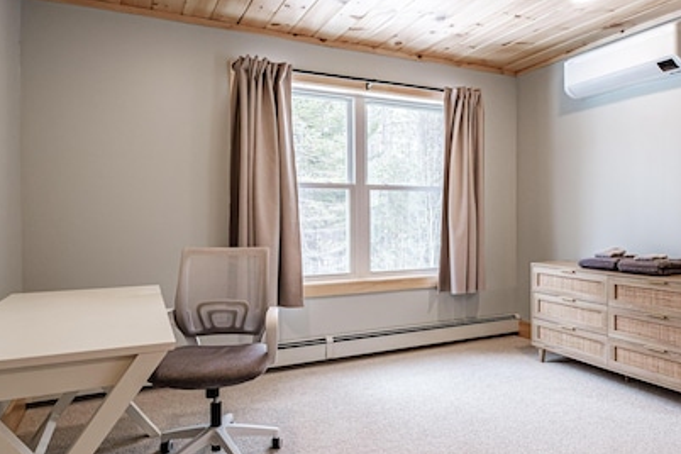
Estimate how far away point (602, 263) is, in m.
3.344
